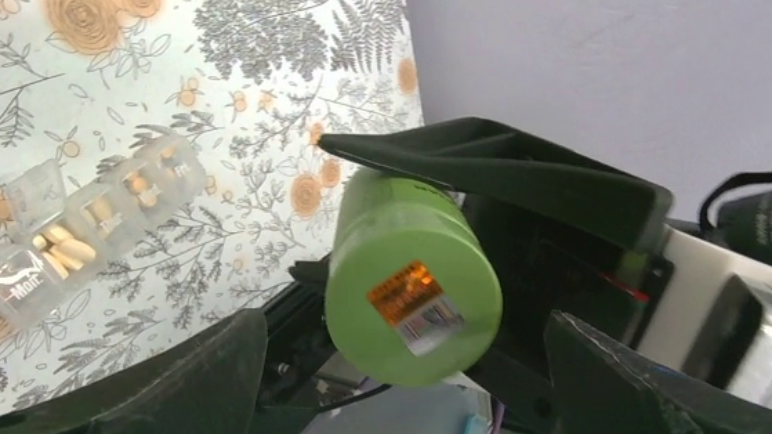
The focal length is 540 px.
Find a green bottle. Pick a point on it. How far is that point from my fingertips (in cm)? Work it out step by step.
Where the fingertips would meet: pixel (405, 325), depth ≈ 14.9 cm
Green bottle: pixel (413, 289), depth ≈ 15.0 cm
Ahead = object depth - fingertip depth = 15.0 - 14.9 = 0.1 cm
Right of the fingertips ≈ 0.2 cm
Down from the fingertips ≈ -1.0 cm
Straight-line distance = √(ahead² + right² + down²) = √(0.1² + 0.2² + (-1.0)²) = 1.0 cm
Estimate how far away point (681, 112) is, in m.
0.556
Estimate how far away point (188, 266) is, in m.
0.386
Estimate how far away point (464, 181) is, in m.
0.193
